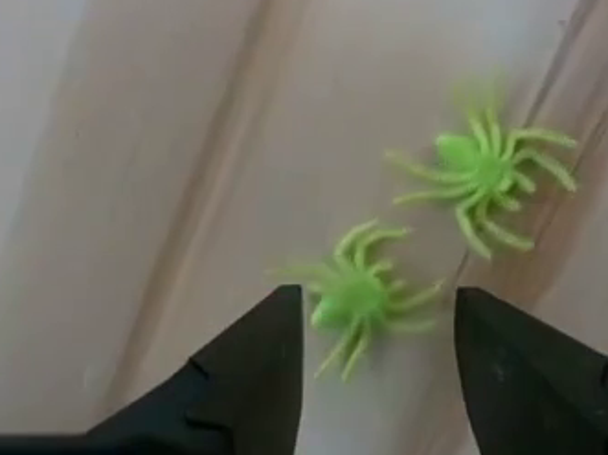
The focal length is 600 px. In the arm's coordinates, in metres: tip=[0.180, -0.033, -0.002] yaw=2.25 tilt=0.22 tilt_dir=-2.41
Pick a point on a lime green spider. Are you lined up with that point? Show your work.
Lime green spider: pixel (364, 307)
Spot straight below the gripper: (378, 299)
Offset right in the image ≈ -0.003 m
Offset up in the image ≈ -0.001 m
Image right, in the arm's axes = (cos(yaw), sin(yaw)) = (cos(2.25), sin(2.25)) = (-0.628, 0.778)
Image up, in the arm's axes = (-sin(yaw), cos(yaw)) = (-0.778, -0.628)
Move = offset right × image right + offset up × image up = -0.003 × (-0.628, 0.778) + (-0.001) × (-0.778, -0.628) = (0.003, -0.002) m
New position = tip + move = (0.180, -0.033) + (0.003, -0.002) = (0.183, -0.035) m
Distance to move = √(0.003² + (-0.002)²) = 0.004 m
Lined up (within 0.02 m)? 0.004 < 0.02, so yes
